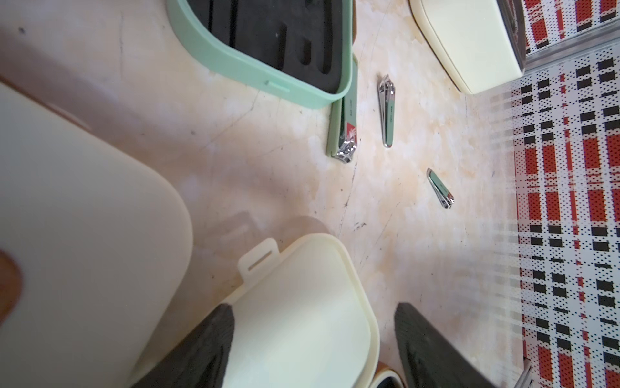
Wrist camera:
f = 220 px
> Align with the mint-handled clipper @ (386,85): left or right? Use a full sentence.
For alignment with the mint-handled clipper @ (386,85), the direction of travel is right.
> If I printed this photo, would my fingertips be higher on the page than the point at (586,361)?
Yes.
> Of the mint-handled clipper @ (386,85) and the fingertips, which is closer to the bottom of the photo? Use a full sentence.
The fingertips are closer to the bottom edge than the mint-handled clipper @ (386,85).
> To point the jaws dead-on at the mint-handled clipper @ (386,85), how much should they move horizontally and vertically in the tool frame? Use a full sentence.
To line the gripper up with the mint-handled clipper @ (386,85) in its own frame, it should move 66 millimeters right and 80 millimeters up.
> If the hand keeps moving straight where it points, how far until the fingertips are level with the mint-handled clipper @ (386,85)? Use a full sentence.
The gripper's remaining advance to be level with the mint-handled clipper @ (386,85) is 148 millimeters.
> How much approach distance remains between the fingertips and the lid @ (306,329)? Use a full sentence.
Looking down the gripper's axis, the fingertips are behind the lid @ (306,329) by 16 millimeters.
